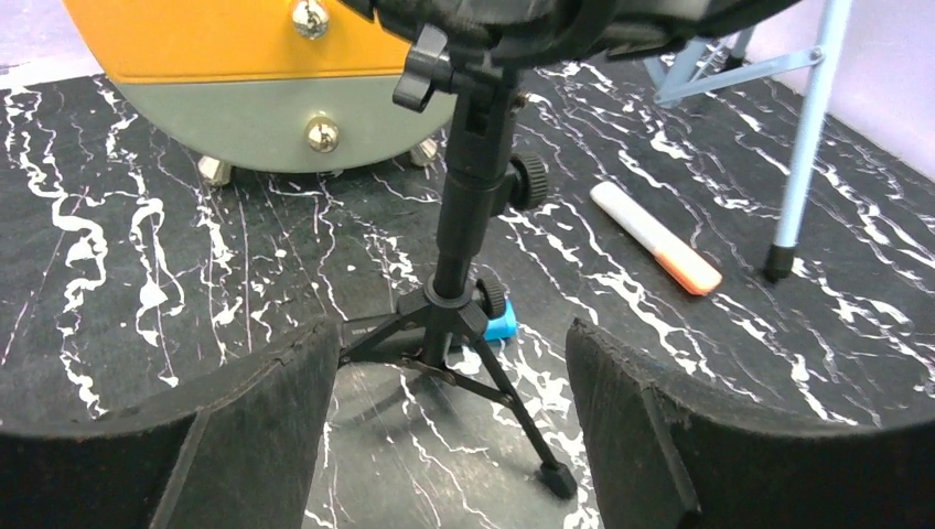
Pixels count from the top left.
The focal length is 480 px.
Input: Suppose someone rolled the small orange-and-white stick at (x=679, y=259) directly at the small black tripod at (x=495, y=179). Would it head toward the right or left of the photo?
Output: Left.
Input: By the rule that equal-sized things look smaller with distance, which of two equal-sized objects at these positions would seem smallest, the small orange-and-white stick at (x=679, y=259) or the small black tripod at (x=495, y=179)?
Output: The small orange-and-white stick.
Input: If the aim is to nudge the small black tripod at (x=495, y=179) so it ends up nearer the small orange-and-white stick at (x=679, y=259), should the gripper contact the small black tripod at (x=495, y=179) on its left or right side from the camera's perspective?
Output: Left.
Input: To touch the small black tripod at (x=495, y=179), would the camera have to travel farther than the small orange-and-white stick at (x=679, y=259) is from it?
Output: No.
